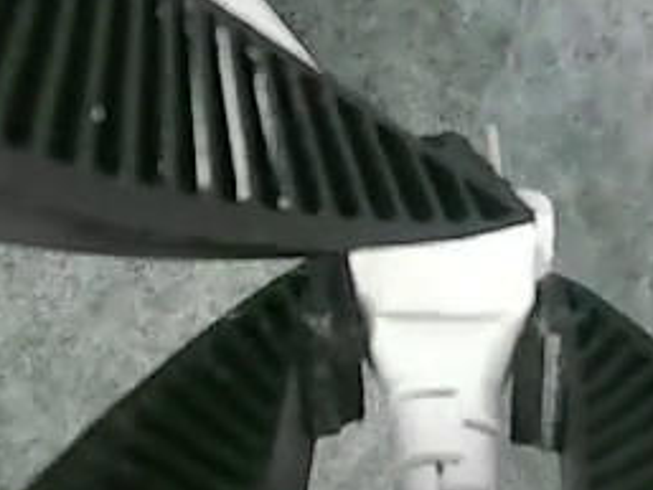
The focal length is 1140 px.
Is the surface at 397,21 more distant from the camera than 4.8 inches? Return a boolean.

True

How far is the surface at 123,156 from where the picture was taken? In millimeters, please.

80 millimeters.

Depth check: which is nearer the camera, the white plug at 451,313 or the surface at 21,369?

The white plug at 451,313.

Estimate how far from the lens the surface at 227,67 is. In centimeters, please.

8.7 centimeters.

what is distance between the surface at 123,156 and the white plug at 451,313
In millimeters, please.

44 millimeters.

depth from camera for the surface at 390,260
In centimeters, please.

11.6 centimeters.

